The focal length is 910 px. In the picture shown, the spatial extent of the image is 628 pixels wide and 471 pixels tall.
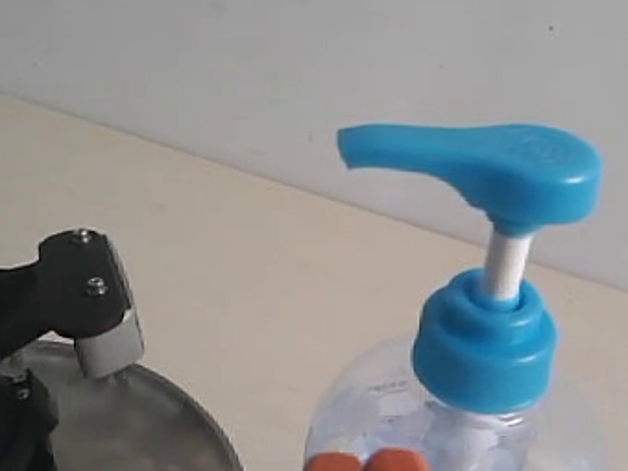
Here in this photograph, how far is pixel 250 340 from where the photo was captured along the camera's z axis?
1.810 feet

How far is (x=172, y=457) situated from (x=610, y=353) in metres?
0.277

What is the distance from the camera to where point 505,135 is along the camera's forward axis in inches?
8.16

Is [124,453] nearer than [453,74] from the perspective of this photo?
Yes

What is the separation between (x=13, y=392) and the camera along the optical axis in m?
0.326

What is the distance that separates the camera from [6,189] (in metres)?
0.681

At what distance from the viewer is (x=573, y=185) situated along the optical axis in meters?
0.194

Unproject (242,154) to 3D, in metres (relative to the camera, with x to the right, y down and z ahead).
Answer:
(-0.055, -0.063, 0.718)

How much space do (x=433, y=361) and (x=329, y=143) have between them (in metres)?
0.458

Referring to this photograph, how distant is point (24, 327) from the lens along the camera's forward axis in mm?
321

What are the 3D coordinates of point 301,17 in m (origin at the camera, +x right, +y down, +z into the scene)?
(-0.008, -0.149, 0.631)

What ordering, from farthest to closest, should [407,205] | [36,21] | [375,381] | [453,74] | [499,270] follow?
[36,21] → [407,205] → [453,74] → [375,381] → [499,270]

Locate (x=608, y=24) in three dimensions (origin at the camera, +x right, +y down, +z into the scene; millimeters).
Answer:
(172, -123, 533)

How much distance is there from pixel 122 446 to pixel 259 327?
12.4cm

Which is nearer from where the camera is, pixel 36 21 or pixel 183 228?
pixel 183 228

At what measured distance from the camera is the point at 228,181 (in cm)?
71.2

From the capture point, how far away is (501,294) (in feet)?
0.719

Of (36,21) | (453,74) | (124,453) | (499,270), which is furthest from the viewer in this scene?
(36,21)

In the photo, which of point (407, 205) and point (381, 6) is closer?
point (381, 6)

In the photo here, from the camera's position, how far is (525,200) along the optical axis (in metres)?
0.195

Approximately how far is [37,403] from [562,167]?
22.2 centimetres

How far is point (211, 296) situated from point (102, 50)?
255 mm

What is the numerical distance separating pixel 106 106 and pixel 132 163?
0.068m
